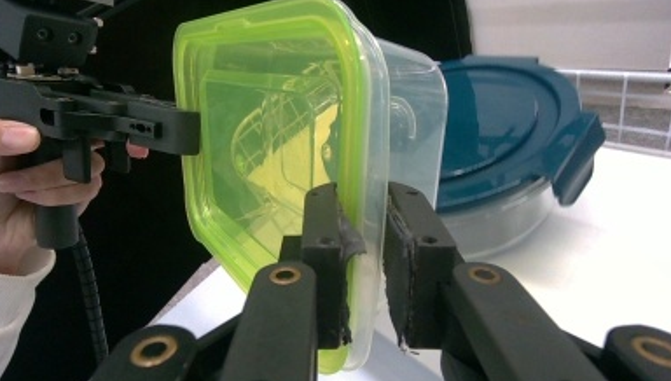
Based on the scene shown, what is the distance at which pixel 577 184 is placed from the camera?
18.0cm

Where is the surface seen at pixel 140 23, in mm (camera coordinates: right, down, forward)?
(-531, -455, 1023)

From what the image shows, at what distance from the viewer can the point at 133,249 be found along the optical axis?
1.21 m

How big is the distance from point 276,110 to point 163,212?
46.48 inches

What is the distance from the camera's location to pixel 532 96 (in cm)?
21.5

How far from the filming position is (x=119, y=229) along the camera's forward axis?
3.789ft

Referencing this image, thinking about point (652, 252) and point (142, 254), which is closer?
point (652, 252)

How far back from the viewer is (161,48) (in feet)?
3.58

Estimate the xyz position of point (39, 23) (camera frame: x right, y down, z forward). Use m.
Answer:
(-0.168, -0.095, 0.212)

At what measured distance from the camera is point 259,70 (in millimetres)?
190

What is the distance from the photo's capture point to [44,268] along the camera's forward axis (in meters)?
0.29

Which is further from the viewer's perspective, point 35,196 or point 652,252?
point 652,252

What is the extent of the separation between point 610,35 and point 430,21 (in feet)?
1.83

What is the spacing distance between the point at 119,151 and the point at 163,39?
0.99 m

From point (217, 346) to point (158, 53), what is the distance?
3.990 feet

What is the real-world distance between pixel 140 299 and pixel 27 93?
129.2 centimetres

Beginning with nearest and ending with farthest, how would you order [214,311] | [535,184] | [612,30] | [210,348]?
1. [210,348]
2. [535,184]
3. [214,311]
4. [612,30]

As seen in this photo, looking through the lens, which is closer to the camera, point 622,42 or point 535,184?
point 535,184

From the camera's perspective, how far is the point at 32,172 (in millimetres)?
226

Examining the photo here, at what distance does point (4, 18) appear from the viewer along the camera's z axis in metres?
0.20

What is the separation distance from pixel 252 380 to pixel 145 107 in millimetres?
194

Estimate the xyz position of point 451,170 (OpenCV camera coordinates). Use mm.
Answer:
(61, -10, 200)

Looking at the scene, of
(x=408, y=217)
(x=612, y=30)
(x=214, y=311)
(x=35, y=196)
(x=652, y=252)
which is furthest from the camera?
(x=612, y=30)
